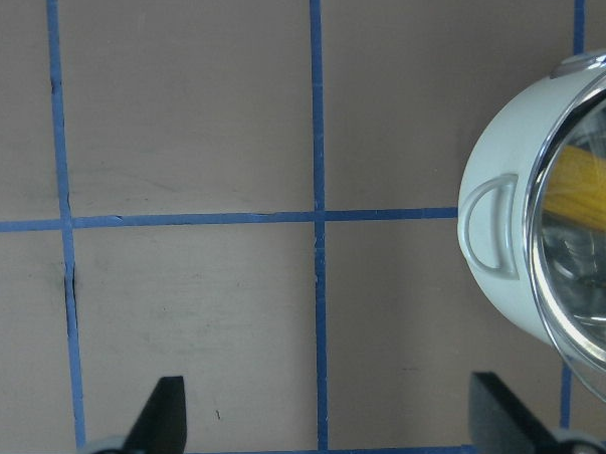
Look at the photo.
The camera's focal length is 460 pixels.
lateral and vertical fingertip move to the lid at (567, 206): 8 in to the right, 2 in up
fingertip plane to the lid at (567, 206): 8 in
